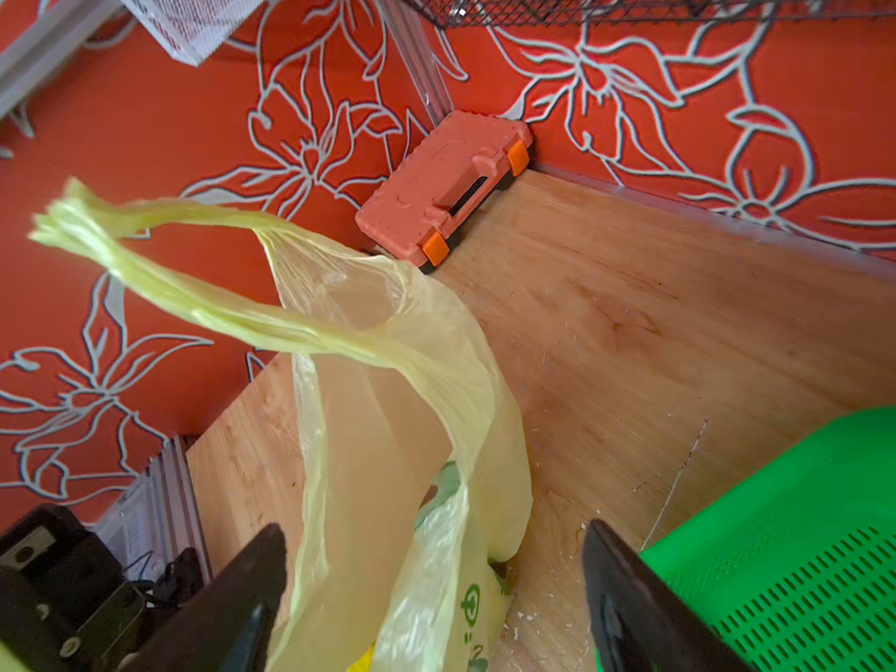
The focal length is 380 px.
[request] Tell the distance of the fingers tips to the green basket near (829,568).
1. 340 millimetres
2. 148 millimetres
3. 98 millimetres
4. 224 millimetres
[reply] 1
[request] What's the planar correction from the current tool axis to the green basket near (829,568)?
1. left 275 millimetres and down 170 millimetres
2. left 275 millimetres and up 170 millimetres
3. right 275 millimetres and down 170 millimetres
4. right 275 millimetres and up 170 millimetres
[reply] 3
